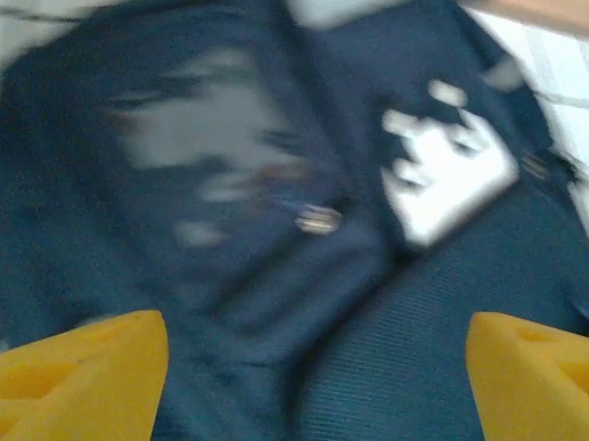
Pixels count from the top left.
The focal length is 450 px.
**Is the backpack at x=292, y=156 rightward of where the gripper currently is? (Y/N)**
N

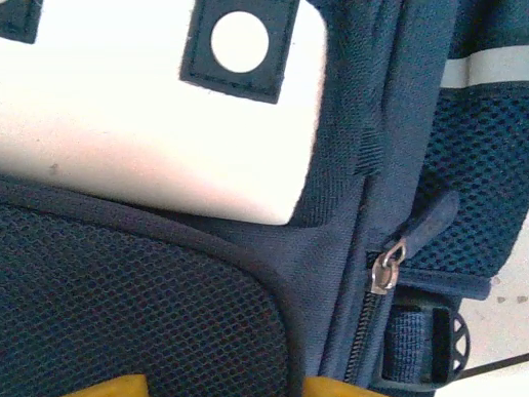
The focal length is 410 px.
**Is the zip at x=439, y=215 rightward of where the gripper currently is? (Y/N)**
Y

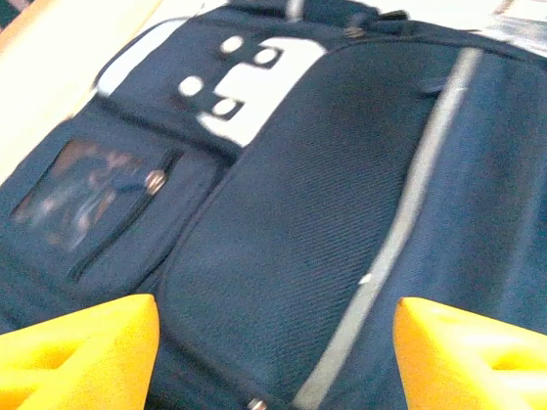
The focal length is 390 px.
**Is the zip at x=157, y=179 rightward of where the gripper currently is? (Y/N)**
N

